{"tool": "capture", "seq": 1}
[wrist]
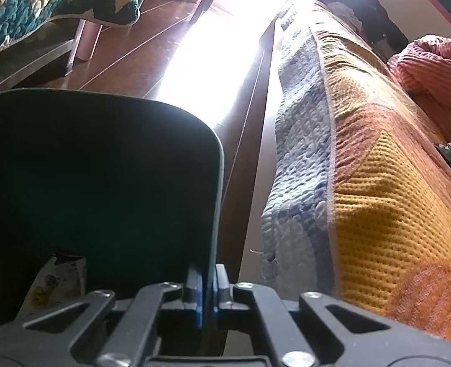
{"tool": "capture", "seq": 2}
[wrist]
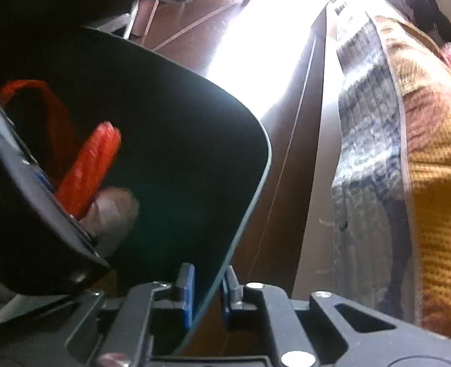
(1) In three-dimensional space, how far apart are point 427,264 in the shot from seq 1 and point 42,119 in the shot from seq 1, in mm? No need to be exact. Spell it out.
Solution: two hundred seventy-six millimetres
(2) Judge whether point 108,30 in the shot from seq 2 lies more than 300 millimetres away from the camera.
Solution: yes
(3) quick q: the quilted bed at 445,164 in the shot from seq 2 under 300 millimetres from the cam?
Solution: yes
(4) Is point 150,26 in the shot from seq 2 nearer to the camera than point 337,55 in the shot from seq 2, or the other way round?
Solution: point 337,55 in the shot from seq 2
